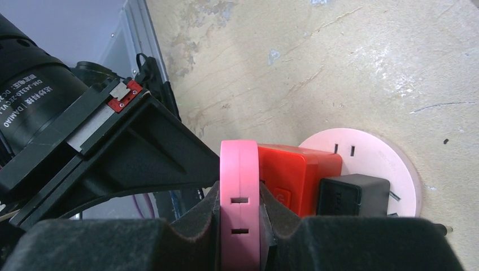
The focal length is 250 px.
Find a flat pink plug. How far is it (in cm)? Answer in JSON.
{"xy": [239, 169], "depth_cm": 10.4}
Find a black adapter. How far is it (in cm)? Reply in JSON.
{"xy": [353, 194], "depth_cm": 15.4}
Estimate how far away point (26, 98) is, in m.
0.130
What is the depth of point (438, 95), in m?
0.174
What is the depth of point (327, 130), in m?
0.227
